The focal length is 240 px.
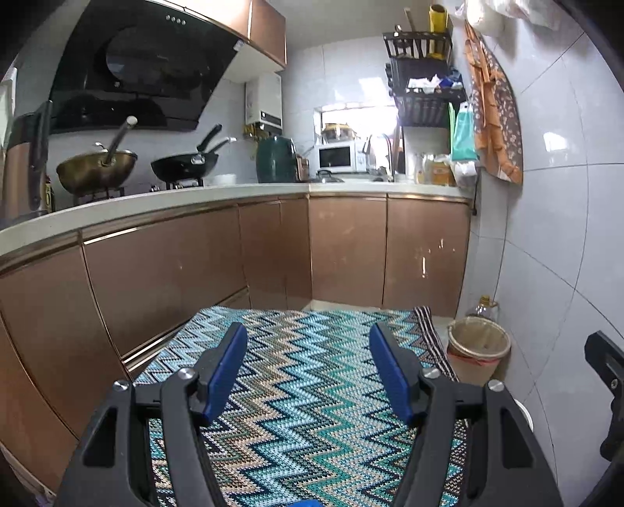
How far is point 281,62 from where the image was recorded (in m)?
1.113

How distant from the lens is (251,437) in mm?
253

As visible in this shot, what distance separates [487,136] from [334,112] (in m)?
1.371

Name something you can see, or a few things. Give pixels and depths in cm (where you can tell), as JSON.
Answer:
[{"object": "frying pan", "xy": [183, 164], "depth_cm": 78.0}, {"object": "zigzag rug", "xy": [304, 390], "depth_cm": 34.5}, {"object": "wok", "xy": [98, 168]}, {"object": "microwave", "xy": [337, 156], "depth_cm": 166.4}, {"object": "green kettle", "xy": [275, 160], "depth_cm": 133.4}]

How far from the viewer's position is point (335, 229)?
1306 mm

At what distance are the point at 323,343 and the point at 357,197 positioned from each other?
919mm

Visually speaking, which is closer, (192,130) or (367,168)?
(192,130)

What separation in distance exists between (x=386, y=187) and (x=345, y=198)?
22.9cm

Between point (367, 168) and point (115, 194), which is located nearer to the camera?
point (115, 194)

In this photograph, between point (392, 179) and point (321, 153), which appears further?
point (321, 153)

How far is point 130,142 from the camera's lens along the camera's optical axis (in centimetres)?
78.2

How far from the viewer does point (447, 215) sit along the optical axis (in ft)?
3.377

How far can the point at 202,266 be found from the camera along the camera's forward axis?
68.1 centimetres

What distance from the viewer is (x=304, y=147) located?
177.7 cm

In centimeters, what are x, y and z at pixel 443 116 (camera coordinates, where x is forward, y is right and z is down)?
(109.7, 83.0, -89.8)

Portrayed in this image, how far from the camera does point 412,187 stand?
1067mm

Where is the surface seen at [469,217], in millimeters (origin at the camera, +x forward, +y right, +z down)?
(977, 798, -222)

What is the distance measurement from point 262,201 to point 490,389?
95.5 centimetres
